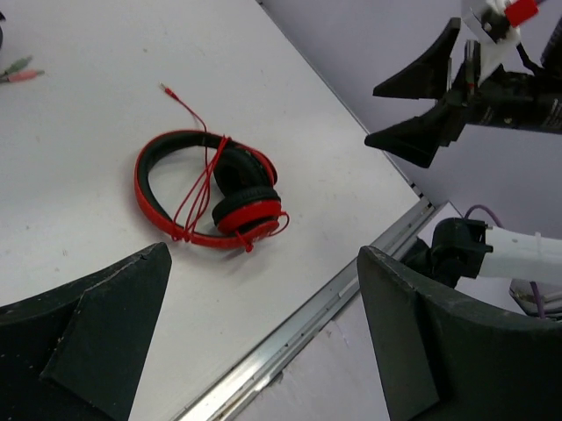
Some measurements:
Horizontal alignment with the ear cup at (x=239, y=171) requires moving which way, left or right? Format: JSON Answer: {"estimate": "left"}
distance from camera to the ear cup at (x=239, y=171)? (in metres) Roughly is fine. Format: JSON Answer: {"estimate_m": 0.45}
